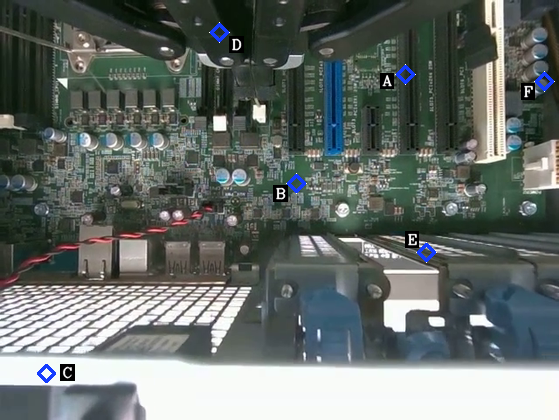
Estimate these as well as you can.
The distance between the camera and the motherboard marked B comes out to 7.5 inches.
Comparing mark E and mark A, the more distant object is mark A.
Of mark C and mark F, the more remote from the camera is mark F.
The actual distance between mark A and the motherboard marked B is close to 3.3 inches.
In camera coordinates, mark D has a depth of 3.3 inches.
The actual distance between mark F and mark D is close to 7.2 inches.
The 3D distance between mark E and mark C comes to 3.8 inches.
